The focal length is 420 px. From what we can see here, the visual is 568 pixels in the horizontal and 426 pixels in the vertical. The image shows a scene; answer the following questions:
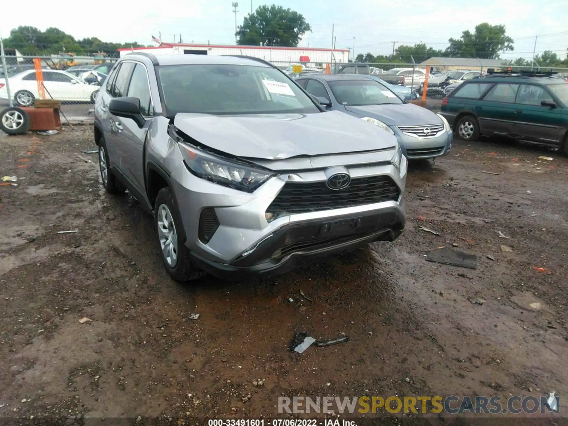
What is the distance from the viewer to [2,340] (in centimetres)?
285

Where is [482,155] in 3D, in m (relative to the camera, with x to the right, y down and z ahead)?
(4.42, -1.28, 9.32)

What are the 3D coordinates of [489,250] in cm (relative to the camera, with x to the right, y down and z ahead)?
(218, 40, 443)

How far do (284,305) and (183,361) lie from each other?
94 cm

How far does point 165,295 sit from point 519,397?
2592 millimetres

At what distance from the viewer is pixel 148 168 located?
3.59 m

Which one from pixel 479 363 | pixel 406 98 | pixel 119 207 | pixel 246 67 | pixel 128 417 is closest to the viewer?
pixel 128 417

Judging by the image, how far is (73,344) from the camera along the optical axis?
2836 millimetres

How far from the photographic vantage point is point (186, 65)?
413 centimetres

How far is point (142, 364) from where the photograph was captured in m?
2.67

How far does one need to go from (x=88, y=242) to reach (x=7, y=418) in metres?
2.41

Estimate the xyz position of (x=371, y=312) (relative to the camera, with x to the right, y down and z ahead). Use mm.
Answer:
(686, 780, 3265)

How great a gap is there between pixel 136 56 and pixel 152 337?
3264 millimetres

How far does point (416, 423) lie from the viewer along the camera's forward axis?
229cm

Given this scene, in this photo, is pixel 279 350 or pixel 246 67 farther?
pixel 246 67

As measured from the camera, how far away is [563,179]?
292 inches

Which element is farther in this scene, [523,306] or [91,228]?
[91,228]

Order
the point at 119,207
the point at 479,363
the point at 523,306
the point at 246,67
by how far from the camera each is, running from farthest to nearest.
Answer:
1. the point at 119,207
2. the point at 246,67
3. the point at 523,306
4. the point at 479,363

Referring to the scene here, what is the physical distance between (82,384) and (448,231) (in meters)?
4.06

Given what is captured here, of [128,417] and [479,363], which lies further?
[479,363]

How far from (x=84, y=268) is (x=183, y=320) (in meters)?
1.36

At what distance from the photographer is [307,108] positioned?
13.8ft

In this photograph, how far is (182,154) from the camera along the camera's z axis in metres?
3.03
